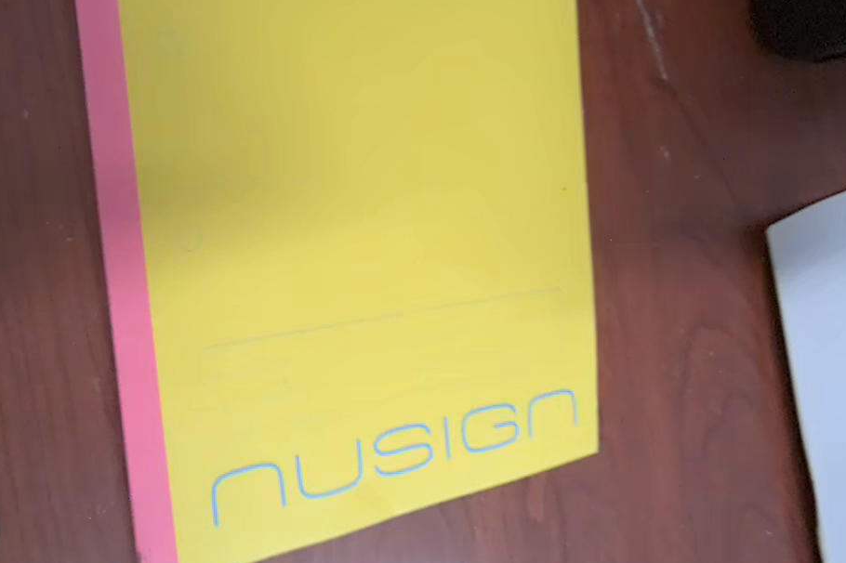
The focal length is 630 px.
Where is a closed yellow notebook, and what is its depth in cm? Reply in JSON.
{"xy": [360, 103], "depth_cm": 18.5}
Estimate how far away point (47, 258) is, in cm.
15.5
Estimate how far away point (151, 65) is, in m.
0.163
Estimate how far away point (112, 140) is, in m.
0.160
